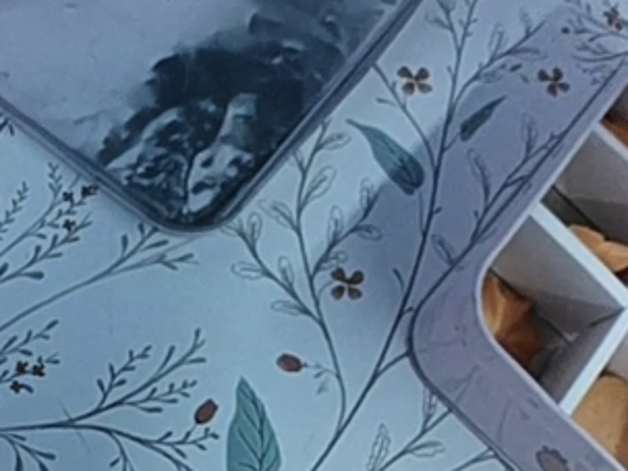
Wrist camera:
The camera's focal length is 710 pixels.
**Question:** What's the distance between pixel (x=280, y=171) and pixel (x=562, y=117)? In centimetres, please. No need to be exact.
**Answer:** 12 centimetres

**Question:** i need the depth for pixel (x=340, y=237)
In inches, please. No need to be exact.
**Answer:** 9 inches

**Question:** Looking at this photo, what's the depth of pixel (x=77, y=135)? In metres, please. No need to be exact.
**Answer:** 0.23 metres

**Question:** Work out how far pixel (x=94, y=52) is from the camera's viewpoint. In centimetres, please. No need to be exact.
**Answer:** 25 centimetres

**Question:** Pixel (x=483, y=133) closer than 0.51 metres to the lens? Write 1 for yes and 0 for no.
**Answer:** 1

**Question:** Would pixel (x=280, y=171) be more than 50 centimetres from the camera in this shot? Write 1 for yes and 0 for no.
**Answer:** 0

